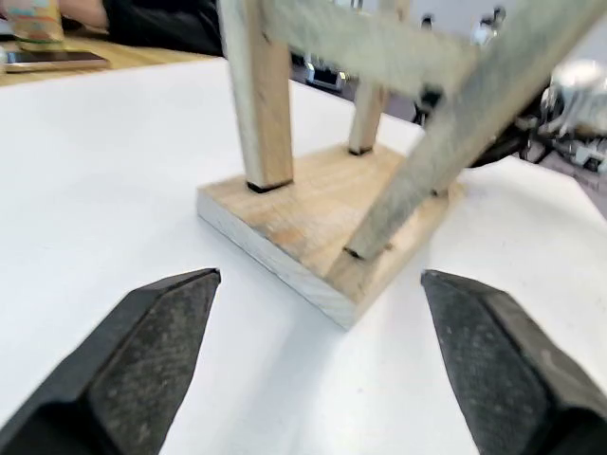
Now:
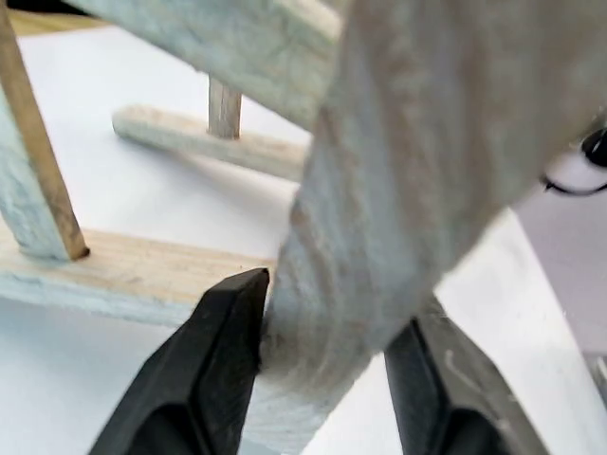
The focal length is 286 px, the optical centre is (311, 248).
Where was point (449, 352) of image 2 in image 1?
moved
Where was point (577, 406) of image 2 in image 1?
out of view
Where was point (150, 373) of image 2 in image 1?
on the gripper
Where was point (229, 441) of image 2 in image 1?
on the gripper
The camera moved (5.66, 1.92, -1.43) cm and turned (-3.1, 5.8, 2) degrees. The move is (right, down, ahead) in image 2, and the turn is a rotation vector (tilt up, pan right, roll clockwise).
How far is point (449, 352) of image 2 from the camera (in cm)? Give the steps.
Match in image 1: it moved, so can't triangulate
Depth: about 5.8 cm
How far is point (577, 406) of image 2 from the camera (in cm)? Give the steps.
Match in image 1: out of view, so can't triangulate
Depth: about 19.8 cm
